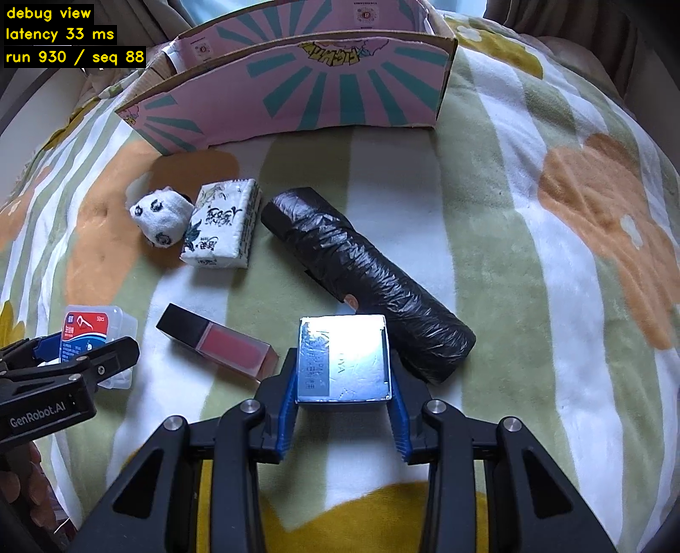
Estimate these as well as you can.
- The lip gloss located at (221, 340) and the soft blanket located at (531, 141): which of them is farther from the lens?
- The soft blanket
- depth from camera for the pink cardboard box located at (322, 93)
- ~16.2 cm
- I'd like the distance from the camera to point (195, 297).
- ~16.0 cm
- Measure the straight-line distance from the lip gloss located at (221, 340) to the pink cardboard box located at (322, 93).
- ~19.2 cm
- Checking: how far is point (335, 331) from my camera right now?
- ~10.7 cm
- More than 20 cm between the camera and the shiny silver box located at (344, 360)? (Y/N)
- N
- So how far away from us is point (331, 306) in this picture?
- ~14.9 cm
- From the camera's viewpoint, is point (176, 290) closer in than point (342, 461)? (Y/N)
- N
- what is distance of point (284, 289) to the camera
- ~15.6 cm
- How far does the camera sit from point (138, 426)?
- ~12.1 cm
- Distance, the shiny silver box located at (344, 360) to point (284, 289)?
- ~7.2 cm
